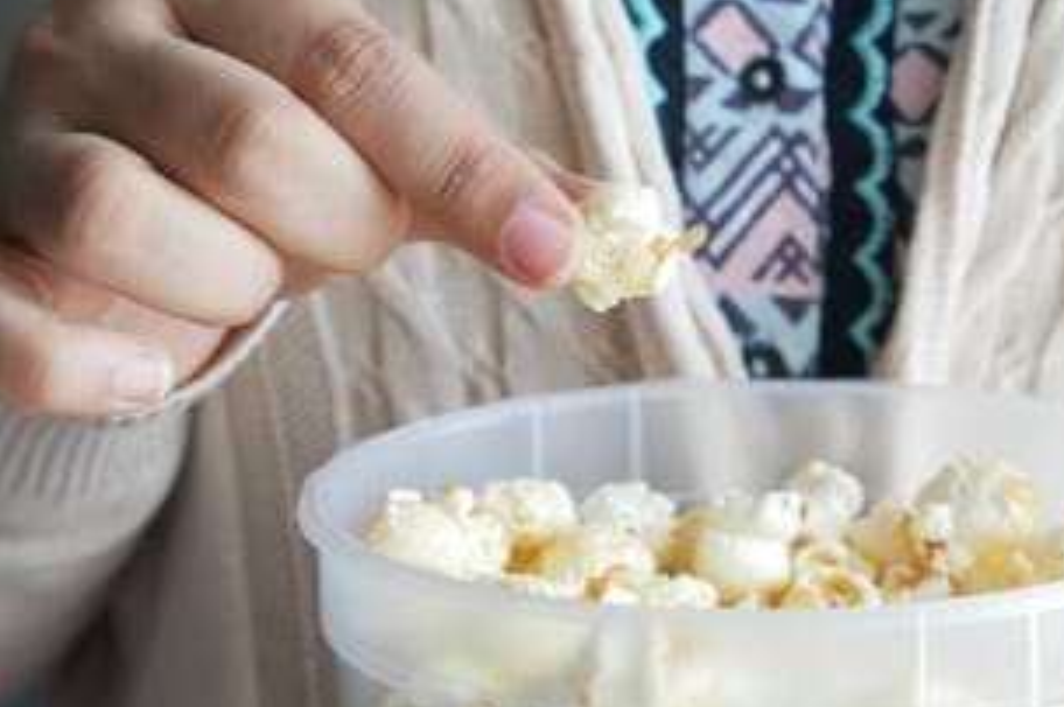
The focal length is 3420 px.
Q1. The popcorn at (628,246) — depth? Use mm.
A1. 628 mm.

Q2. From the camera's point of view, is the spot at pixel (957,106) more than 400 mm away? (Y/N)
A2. Y.

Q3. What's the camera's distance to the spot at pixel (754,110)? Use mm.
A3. 773 mm.

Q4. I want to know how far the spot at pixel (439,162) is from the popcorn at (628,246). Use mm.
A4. 38 mm.

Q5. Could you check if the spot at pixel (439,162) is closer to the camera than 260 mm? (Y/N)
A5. N.

